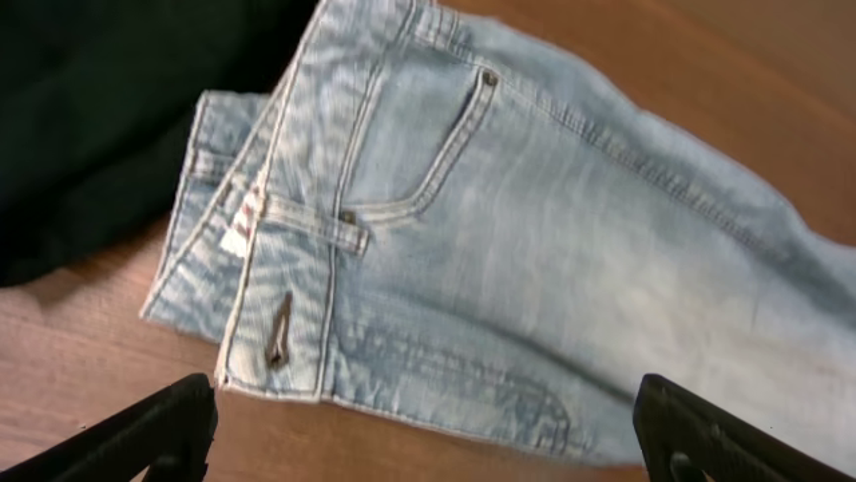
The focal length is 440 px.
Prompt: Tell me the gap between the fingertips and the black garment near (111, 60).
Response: 8.3 in

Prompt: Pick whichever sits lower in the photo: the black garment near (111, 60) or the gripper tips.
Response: the gripper tips

